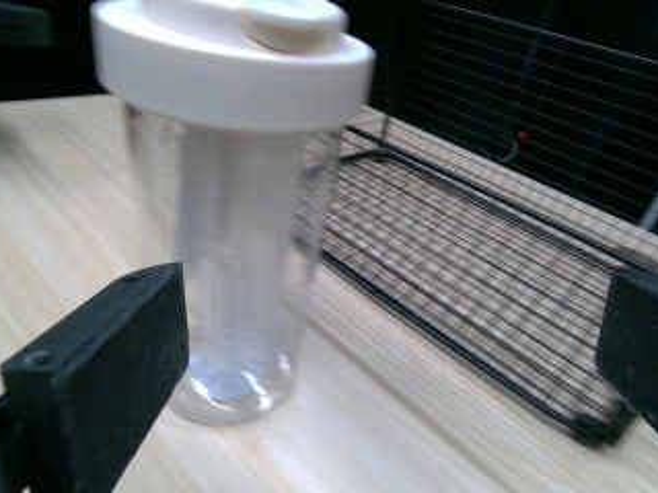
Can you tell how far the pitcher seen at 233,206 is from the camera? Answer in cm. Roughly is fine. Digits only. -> 14
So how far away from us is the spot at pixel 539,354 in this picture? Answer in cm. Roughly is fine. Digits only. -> 28
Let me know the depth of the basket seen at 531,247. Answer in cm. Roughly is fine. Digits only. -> 39
